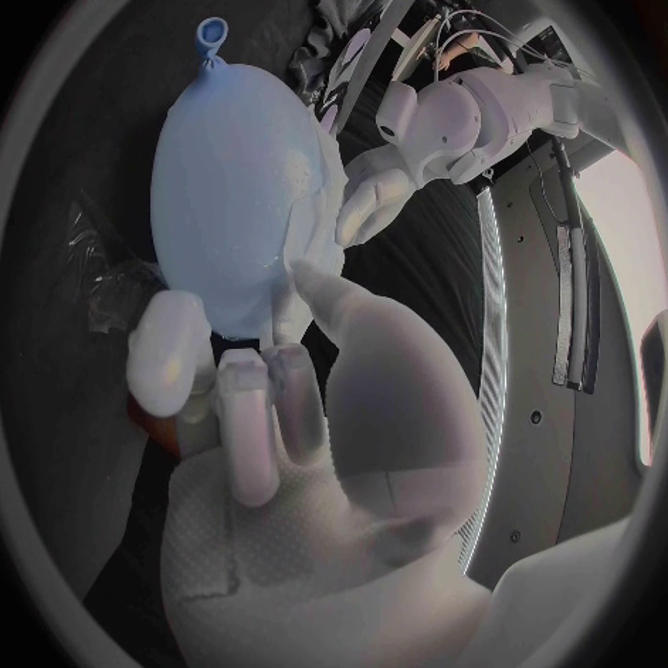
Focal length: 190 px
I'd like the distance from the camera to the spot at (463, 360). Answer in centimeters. Around 123.8 centimeters.
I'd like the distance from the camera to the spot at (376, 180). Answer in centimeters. Around 17.8 centimeters.
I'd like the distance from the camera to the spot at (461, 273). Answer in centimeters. Around 136.6 centimeters.
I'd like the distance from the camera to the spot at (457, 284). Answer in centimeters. Around 130.7 centimeters.
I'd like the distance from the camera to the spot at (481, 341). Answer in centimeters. Around 142.3 centimeters.
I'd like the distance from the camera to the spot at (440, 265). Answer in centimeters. Around 121.6 centimeters.
